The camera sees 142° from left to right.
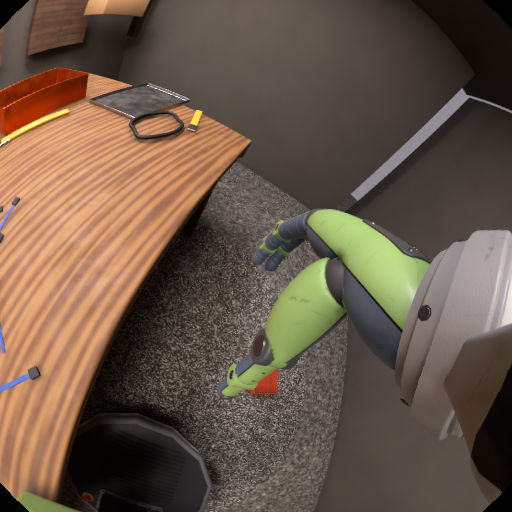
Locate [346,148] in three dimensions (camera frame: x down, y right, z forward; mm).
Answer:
(-1049, 883, 1689)

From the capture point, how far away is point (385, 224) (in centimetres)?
186.2

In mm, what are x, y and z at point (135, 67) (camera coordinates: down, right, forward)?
(-2124, -1358, 1328)

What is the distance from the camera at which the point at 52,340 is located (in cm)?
21.6

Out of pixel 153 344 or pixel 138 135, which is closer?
pixel 138 135

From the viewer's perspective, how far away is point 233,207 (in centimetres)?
171.2

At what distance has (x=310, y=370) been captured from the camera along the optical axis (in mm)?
1281

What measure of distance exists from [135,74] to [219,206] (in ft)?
6.536

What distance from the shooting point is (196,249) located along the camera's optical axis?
133.4 centimetres

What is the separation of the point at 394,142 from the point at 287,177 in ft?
3.986

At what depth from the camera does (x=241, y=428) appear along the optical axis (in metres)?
0.872

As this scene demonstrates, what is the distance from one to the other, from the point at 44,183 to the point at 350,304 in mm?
677

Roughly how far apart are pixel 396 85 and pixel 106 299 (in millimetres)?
2306

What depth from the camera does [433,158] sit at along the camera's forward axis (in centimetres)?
143.8

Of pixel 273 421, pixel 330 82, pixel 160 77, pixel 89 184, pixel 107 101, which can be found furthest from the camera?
pixel 160 77

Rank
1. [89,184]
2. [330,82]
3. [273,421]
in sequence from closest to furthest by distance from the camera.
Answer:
[89,184] < [273,421] < [330,82]

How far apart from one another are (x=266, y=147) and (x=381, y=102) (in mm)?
1247

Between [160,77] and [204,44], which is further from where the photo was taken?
[160,77]

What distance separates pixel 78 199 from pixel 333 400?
6.001 feet

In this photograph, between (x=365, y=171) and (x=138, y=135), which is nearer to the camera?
(x=138, y=135)

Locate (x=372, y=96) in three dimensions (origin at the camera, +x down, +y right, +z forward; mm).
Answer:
(-1409, 1029, 1225)

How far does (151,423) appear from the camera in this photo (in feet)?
1.770

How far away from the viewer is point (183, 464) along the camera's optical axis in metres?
0.476
